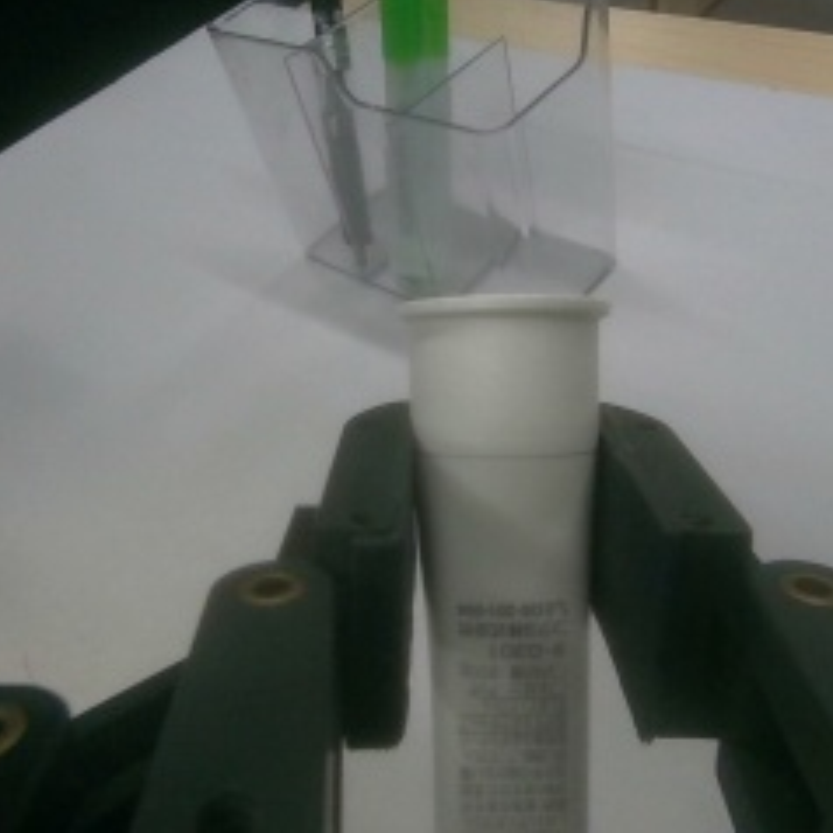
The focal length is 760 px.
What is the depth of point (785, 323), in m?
0.258
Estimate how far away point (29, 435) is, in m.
0.299
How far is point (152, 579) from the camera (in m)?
0.243
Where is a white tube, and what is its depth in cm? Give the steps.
Position in the image: (502, 397)
Opposite edges: (425, 565), (586, 565)
Size in pixels = 586 - 425 = 161 px
Actual size ≈ 1.7 cm
Depth = focal length * actual size / size in pixels = 760 * 1.7 / 161 = 8.0 cm
